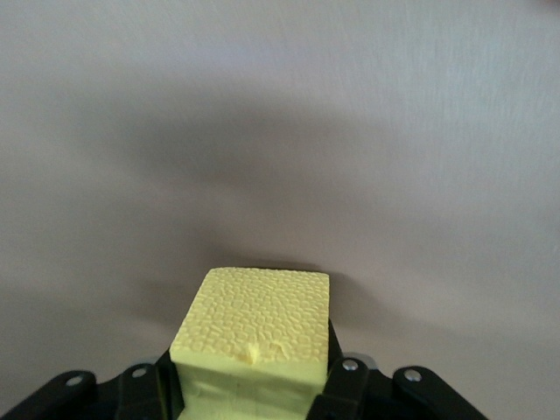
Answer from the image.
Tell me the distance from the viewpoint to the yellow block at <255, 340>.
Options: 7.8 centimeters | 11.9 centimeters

11.9 centimeters

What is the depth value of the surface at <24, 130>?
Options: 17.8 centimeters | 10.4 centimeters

17.8 centimeters

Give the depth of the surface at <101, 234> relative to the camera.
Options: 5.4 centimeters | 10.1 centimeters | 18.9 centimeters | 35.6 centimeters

18.9 centimeters

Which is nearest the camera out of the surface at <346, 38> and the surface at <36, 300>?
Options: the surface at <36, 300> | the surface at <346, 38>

the surface at <346, 38>

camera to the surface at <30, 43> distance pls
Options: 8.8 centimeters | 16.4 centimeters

16.4 centimeters

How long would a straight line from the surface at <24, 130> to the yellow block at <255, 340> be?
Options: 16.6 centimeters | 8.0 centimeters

16.6 centimeters

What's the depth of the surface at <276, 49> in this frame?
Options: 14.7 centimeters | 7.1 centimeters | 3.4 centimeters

14.7 centimeters

